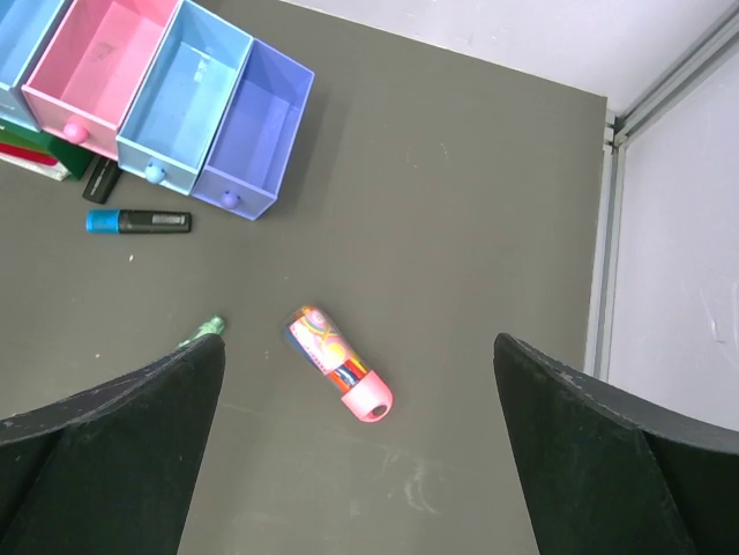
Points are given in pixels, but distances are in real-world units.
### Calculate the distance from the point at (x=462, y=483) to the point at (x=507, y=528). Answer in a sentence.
Taking depth into account, the point at (x=462, y=483) and the point at (x=507, y=528) are 6.3 cm apart.

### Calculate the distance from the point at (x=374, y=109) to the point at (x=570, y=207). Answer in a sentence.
Taking depth into account, the point at (x=374, y=109) and the point at (x=570, y=207) are 28.1 cm apart.

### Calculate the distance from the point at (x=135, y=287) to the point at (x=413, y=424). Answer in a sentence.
Taking depth into account, the point at (x=135, y=287) and the point at (x=413, y=424) are 33.0 cm apart.

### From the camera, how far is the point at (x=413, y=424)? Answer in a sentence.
Relative to the camera, the point at (x=413, y=424) sits at a depth of 47.4 cm.

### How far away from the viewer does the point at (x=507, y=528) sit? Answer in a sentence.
The point at (x=507, y=528) has a depth from the camera of 45.6 cm.

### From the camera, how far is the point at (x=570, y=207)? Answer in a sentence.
The camera sees the point at (x=570, y=207) at a depth of 57.4 cm.

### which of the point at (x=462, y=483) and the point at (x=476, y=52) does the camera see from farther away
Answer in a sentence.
Between the point at (x=476, y=52) and the point at (x=462, y=483), the one that lies farther from the camera is the point at (x=476, y=52).

